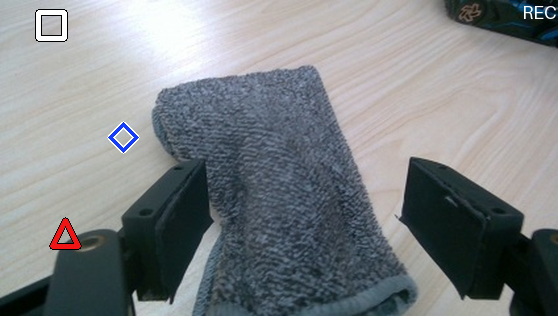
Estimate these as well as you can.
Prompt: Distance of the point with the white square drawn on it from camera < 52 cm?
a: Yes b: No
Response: a

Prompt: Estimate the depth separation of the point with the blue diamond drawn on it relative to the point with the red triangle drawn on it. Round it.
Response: 3 cm

